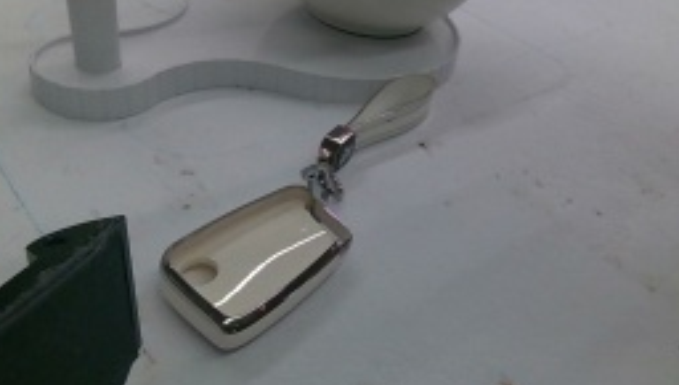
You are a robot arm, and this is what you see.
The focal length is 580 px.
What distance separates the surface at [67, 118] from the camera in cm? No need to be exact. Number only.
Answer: 26
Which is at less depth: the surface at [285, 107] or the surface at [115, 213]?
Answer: surface at [115, 213]
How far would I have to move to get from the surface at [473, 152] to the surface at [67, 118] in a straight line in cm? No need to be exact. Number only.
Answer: 19
